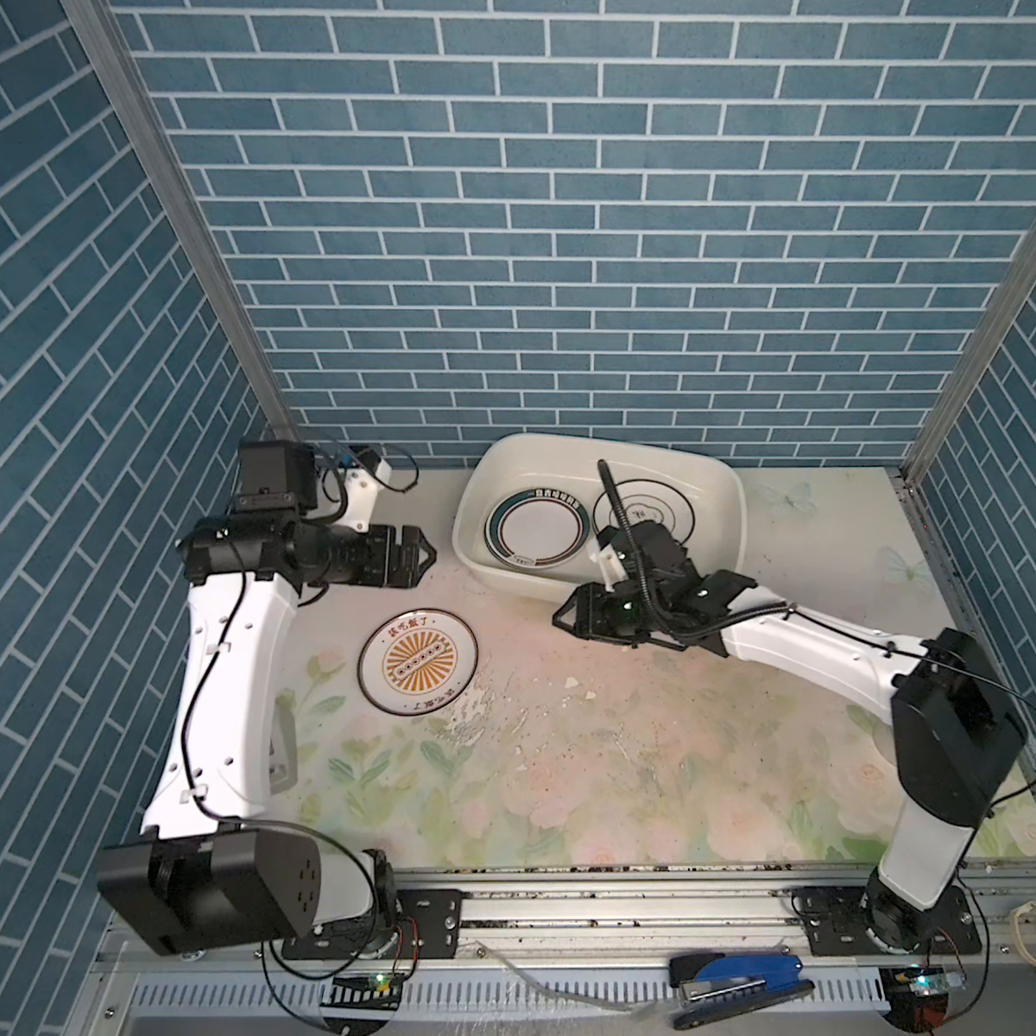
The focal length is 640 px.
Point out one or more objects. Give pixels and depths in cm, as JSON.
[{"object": "translucent cable on rail", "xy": [525, 982], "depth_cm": 71.5}, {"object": "rubber band loop", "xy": [1024, 906], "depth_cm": 74.5}, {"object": "blue black stapler", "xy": [716, 985], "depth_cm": 69.2}]
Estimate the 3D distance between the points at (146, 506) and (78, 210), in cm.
34.2
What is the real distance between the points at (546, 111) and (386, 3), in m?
0.205
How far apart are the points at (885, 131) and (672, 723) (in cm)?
83.7
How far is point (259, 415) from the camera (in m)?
1.109
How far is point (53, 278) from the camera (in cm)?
67.5
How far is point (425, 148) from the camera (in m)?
0.826
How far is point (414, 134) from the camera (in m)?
0.813
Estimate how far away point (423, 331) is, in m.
1.034
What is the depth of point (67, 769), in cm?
68.5
